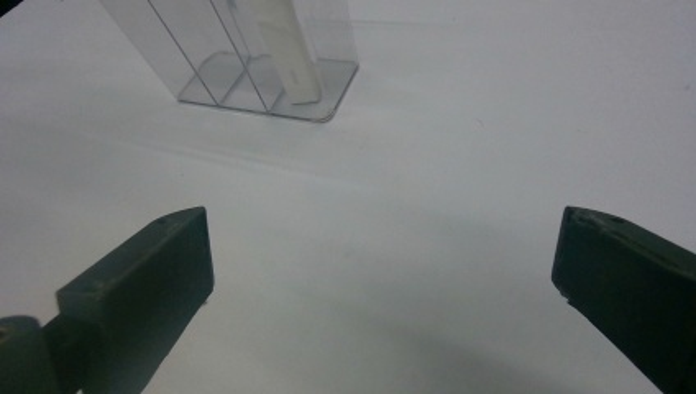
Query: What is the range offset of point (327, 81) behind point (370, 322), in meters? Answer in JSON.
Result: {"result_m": 0.053}
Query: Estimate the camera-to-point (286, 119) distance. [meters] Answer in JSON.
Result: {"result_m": 0.227}
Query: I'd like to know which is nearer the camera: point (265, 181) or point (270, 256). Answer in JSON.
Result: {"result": "point (270, 256)"}
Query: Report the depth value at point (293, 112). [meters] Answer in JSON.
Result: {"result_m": 0.217}
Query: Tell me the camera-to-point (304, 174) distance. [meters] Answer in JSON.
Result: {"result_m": 0.199}
